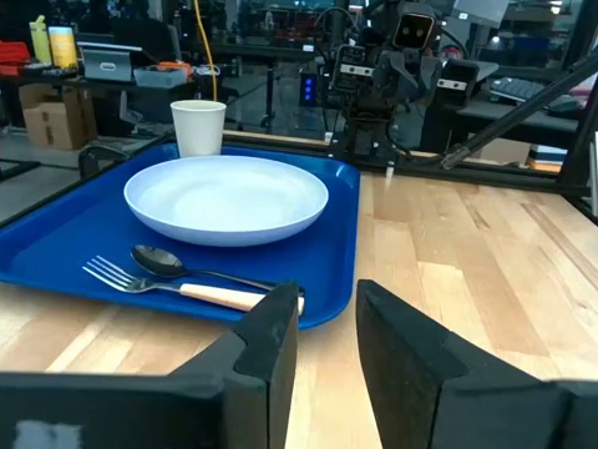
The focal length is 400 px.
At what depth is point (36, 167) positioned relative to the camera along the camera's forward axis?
314.6 cm

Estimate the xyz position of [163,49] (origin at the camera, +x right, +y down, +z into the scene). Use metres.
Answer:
(-0.796, -1.027, 2.345)

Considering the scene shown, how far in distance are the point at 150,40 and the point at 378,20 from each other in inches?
84.05

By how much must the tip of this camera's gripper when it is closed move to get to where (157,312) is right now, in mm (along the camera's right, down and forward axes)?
(-129, 55, 231)

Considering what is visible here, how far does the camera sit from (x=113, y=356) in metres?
0.293

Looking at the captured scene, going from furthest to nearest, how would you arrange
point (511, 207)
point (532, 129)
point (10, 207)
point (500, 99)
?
point (10, 207) > point (500, 99) > point (532, 129) > point (511, 207)

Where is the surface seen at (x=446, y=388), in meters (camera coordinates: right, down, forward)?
(0.021, 0.023, 0.057)

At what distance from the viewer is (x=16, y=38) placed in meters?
2.499

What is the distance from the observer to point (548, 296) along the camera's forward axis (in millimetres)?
417

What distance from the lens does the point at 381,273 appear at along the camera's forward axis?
0.428m

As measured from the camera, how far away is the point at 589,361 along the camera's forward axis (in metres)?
0.335

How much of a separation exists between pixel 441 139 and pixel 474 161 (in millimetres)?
398

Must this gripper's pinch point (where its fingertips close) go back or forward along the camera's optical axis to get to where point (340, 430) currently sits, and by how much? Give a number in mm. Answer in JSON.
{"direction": "forward", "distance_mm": 146}

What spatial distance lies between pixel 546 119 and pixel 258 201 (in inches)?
31.89

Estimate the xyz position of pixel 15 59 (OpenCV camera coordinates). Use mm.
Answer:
(-1496, -871, 2074)

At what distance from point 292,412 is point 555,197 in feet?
2.102

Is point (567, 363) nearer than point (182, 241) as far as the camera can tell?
Yes

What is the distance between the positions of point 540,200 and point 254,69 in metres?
3.199

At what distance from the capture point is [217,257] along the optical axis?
426 millimetres

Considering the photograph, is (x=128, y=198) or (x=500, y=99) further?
(x=500, y=99)

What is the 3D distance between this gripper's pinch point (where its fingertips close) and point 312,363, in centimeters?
21.4

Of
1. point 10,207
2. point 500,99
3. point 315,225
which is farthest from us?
point 10,207

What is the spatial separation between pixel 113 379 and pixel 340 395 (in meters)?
0.272

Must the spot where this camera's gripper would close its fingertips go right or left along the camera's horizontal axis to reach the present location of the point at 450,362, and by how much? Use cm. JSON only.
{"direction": "right", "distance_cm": 1.7}

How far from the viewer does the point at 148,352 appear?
0.300 m

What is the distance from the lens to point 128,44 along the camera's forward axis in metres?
2.261

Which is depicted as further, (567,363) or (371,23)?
(371,23)
